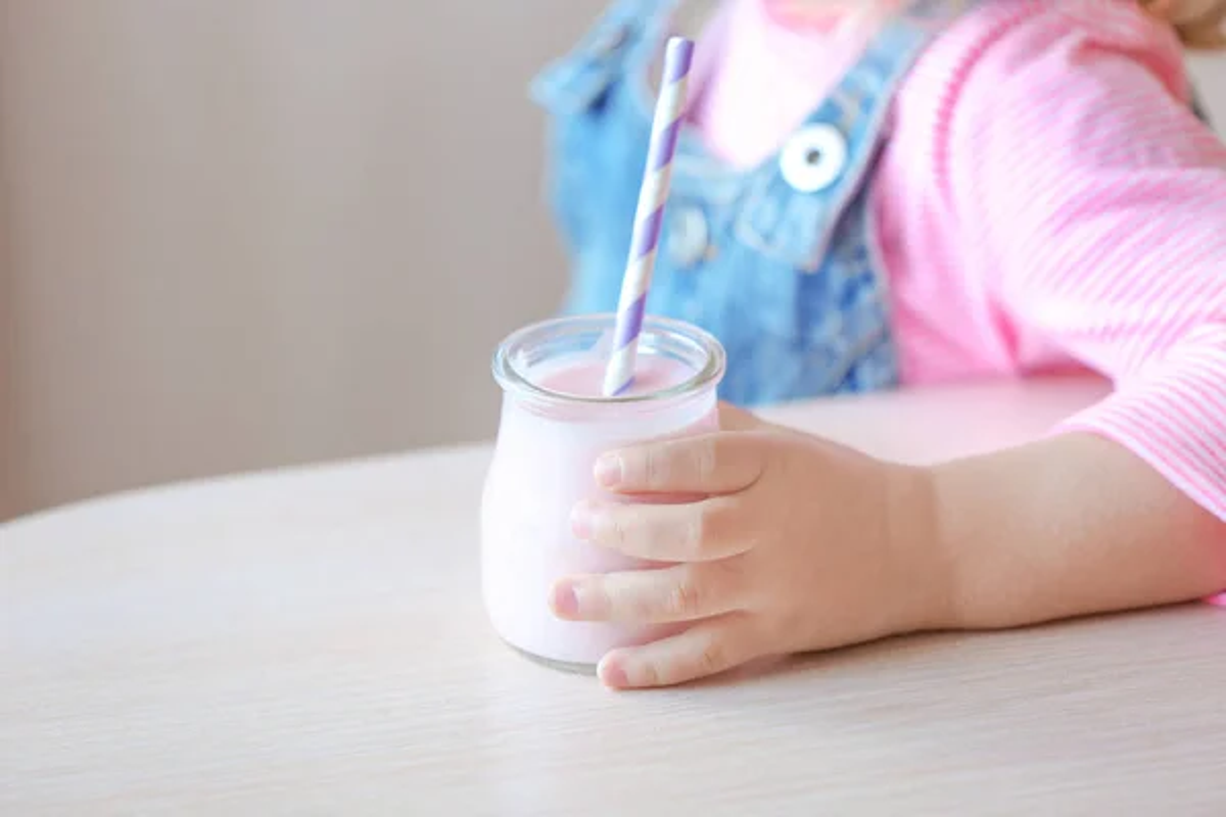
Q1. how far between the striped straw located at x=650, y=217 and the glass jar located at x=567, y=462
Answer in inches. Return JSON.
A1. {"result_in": 2.8}

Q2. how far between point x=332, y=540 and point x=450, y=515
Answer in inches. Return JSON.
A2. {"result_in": 1.6}

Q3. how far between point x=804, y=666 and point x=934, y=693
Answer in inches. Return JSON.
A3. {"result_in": 1.6}

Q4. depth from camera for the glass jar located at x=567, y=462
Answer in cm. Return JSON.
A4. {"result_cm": 65.2}

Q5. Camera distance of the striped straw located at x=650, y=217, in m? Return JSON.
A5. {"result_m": 0.654}

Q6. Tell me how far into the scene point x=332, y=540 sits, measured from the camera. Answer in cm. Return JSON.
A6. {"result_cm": 74.8}

